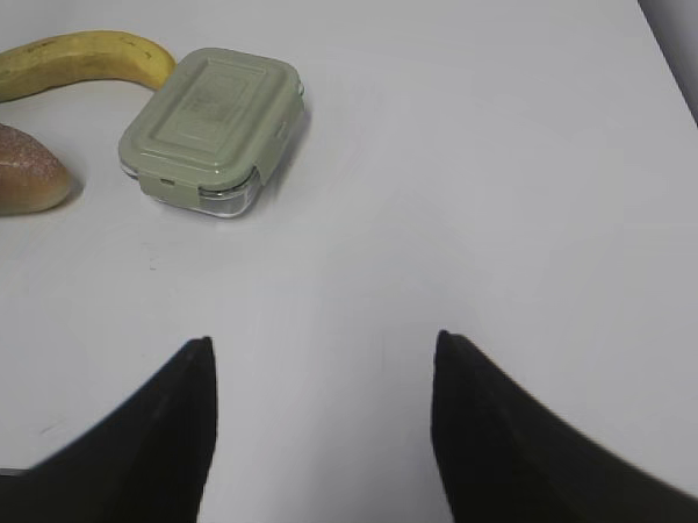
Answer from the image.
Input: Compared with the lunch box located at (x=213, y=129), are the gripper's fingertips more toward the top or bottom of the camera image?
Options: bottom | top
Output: bottom
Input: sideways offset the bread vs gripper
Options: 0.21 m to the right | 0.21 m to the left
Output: 0.21 m to the left
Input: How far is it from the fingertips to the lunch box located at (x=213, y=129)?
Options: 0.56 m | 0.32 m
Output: 0.32 m
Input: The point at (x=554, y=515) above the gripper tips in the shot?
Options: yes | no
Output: no
